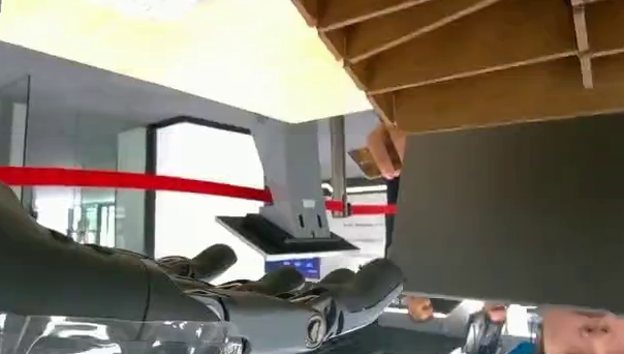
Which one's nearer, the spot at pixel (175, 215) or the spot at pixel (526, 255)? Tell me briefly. The spot at pixel (526, 255), it seems.
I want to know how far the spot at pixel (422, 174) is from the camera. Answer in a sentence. That's 32 cm.
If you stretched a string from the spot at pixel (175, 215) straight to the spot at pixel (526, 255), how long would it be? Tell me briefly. Close to 387 cm.
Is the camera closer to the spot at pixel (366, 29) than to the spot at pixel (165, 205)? Yes
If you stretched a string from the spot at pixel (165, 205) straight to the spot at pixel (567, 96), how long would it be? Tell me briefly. Roughly 390 cm in a straight line.
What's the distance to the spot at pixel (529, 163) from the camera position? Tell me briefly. Depth: 28 cm.
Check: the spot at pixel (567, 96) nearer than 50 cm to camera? Yes
